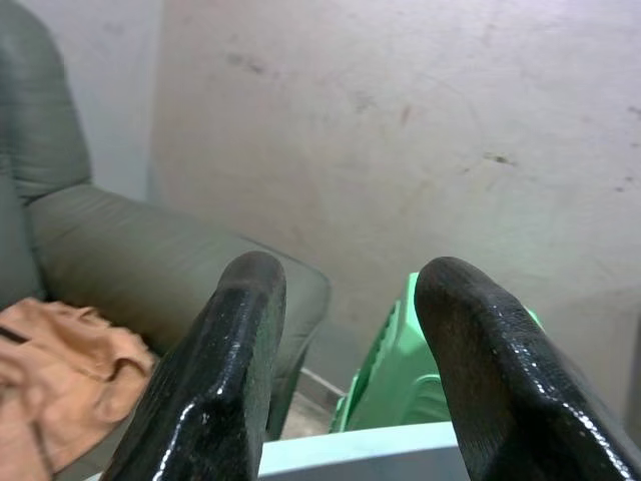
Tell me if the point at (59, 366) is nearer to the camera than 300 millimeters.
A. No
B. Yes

A

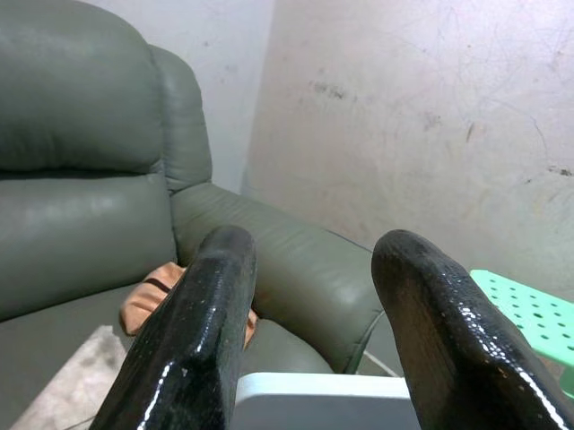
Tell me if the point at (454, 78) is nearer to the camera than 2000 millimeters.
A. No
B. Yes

B

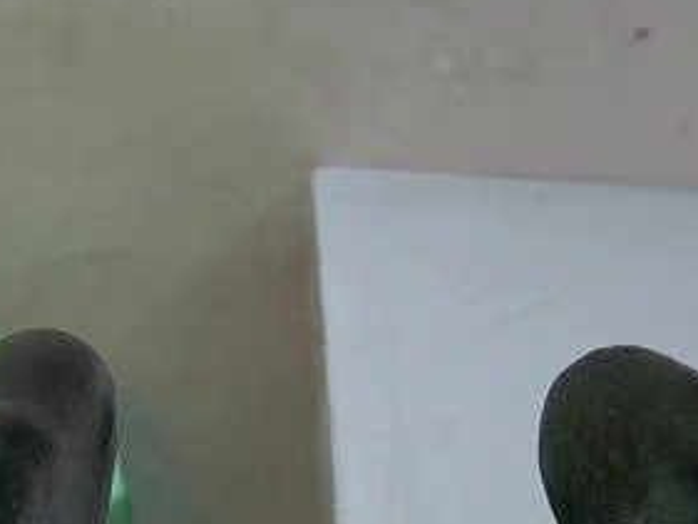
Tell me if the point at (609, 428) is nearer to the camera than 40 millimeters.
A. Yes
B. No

B

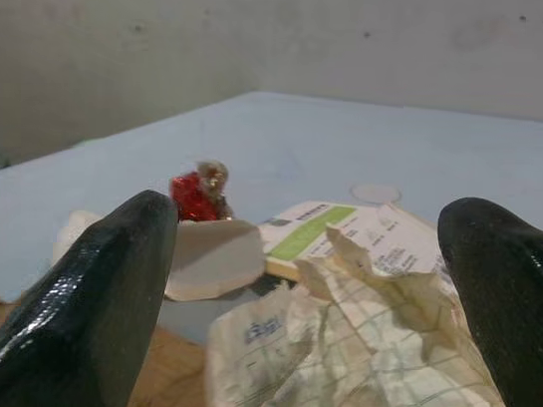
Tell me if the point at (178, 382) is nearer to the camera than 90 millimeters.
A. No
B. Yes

A

